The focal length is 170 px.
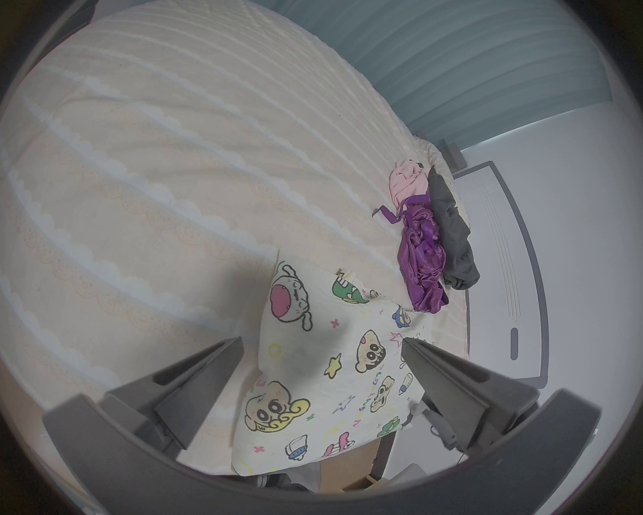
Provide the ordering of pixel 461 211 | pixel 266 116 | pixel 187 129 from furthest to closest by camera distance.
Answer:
pixel 461 211, pixel 266 116, pixel 187 129

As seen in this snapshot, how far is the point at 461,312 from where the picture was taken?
2.322 ft

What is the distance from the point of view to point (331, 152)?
0.273 meters

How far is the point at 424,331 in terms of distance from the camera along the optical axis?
263 millimetres

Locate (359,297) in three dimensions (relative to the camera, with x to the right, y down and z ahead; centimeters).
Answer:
(4.5, 4.6, 19.4)

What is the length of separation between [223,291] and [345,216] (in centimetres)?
19.3

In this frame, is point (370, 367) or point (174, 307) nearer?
point (174, 307)

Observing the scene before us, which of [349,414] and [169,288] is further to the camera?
[349,414]

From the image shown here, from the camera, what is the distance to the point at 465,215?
2.745ft

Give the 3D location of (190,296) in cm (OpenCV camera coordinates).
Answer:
(-10.4, 3.1, 11.7)

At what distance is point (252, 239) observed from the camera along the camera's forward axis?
16.1 cm

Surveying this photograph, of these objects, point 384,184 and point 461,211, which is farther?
point 461,211

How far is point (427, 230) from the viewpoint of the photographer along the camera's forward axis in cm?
36.4

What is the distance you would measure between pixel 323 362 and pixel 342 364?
0.023 meters

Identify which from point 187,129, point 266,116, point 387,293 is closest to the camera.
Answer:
point 187,129

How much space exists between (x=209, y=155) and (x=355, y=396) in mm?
291

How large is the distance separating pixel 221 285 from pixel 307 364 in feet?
0.317

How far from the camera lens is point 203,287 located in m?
0.125

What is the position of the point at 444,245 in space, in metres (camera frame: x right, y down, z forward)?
(0.311, -0.030, 0.379)

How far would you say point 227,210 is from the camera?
150 millimetres

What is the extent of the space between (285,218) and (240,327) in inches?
4.78

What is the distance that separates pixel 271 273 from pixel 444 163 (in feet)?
4.489

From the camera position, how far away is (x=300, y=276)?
15.6cm
